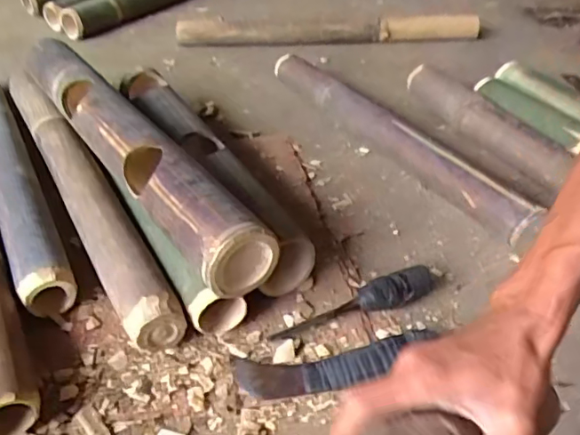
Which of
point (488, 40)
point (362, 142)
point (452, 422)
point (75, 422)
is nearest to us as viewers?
point (452, 422)

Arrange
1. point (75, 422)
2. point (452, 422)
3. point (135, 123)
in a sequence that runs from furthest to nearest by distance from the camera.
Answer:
point (135, 123), point (75, 422), point (452, 422)

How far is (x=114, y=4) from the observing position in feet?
4.341

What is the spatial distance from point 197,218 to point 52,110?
0.465m

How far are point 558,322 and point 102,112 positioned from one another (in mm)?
547

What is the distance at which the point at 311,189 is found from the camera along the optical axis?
2.569 feet

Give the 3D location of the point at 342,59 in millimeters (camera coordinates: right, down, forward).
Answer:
(98, -298, 1063)

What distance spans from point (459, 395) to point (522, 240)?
394mm

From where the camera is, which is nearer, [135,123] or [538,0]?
[135,123]

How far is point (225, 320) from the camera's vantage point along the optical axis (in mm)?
562

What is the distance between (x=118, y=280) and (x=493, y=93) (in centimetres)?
61.8

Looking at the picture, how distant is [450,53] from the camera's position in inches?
42.11

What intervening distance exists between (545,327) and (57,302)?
474mm

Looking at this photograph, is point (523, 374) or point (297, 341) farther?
point (297, 341)

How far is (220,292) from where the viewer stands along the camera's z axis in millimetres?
510

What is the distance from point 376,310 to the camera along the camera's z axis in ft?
1.983

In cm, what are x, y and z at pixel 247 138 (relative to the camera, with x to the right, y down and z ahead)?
(-6.8, -12.4, 88.1)

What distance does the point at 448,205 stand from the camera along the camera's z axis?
74.9cm

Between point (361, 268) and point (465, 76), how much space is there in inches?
21.45

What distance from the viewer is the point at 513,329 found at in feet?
1.062

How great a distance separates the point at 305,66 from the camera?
3.216ft

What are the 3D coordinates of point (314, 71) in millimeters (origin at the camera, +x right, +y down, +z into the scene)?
(42, -249, 962)
